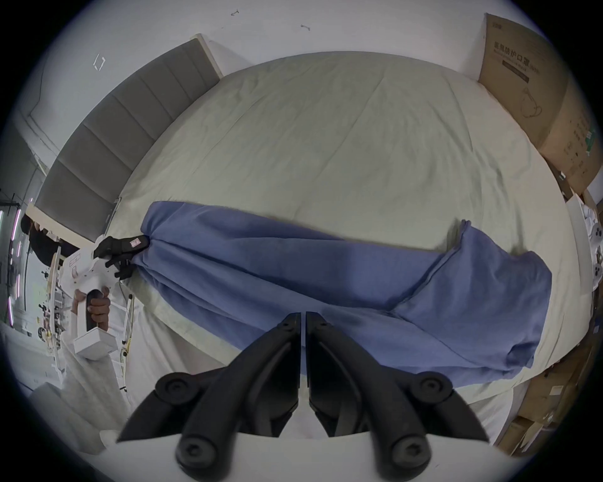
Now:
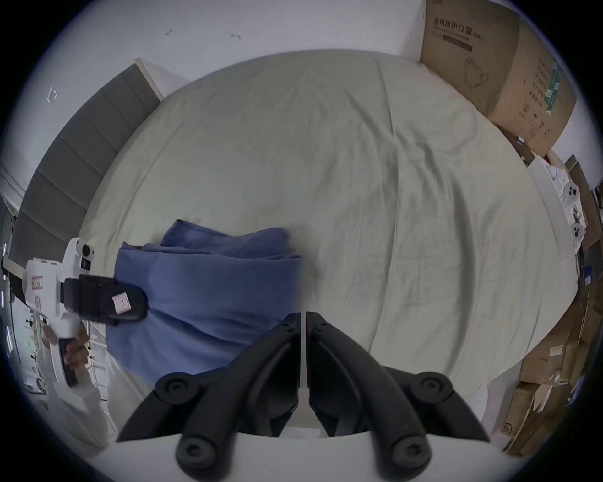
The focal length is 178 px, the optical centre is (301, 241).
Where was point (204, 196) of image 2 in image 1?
[307, 170]
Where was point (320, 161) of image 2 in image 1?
[422, 163]
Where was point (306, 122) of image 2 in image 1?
[402, 124]
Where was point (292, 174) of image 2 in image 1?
[400, 169]
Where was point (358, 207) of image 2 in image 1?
[455, 210]
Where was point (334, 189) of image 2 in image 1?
[436, 190]
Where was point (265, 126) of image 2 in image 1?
[363, 119]
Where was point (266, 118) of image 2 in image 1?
[362, 111]
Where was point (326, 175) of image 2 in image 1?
[429, 176]
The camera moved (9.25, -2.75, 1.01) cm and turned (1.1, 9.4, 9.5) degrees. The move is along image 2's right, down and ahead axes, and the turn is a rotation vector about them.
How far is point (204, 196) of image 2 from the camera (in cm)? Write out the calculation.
In image 1: (307, 170)
Lens distortion: too large to triangulate
Depth ≈ 22.6 cm
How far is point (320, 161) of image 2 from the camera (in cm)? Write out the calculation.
In image 1: (422, 163)
Lens distortion: too large to triangulate
Depth ≈ 21.7 cm
